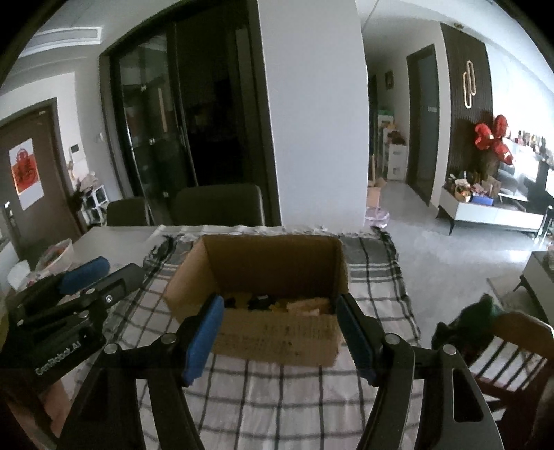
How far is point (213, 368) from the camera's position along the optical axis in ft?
0.962

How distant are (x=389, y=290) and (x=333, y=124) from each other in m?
1.060

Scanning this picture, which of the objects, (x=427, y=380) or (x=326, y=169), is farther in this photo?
(x=326, y=169)

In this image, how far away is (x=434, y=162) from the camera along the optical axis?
2036 mm

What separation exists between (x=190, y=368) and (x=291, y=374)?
0.882 feet

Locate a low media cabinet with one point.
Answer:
(492, 211)

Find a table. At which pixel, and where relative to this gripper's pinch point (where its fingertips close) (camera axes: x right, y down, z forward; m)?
(114, 239), offset (-0.726, -0.034, 0.599)

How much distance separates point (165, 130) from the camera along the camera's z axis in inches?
54.06

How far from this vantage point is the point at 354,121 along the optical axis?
107.2 centimetres

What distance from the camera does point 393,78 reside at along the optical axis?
2508mm

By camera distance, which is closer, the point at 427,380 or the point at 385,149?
the point at 427,380

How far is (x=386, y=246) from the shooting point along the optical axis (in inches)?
19.74

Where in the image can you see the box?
(262, 289)

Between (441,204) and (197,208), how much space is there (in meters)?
2.312

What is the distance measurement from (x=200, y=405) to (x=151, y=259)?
0.467 metres

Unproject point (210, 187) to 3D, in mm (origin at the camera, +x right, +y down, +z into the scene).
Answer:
(-262, -190, 752)

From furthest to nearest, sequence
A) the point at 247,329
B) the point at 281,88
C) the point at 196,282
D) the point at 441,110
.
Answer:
1. the point at 441,110
2. the point at 281,88
3. the point at 196,282
4. the point at 247,329

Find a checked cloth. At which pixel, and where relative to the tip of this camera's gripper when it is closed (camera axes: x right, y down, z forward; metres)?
(277, 398), offset (-0.006, 0.196, 0.117)

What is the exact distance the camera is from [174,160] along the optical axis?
4.971 ft

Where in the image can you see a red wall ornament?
[492, 138]

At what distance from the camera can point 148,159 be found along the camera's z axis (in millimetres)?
1542

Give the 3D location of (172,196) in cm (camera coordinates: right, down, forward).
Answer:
(-95.9, -37.8, 170.9)
